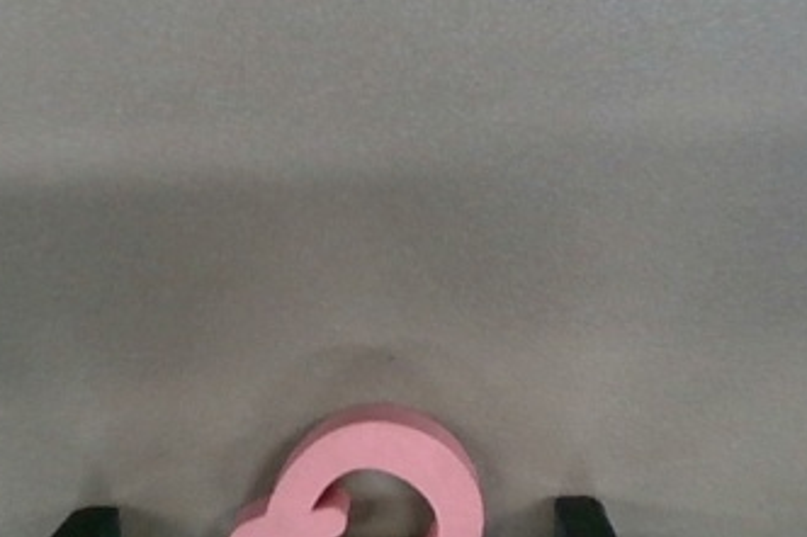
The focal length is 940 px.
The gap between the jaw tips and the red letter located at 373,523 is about 0.02 m.
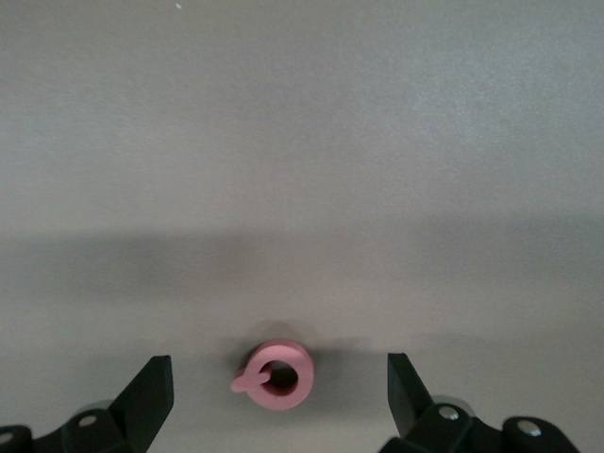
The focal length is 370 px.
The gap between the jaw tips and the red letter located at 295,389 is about 0.02 m.
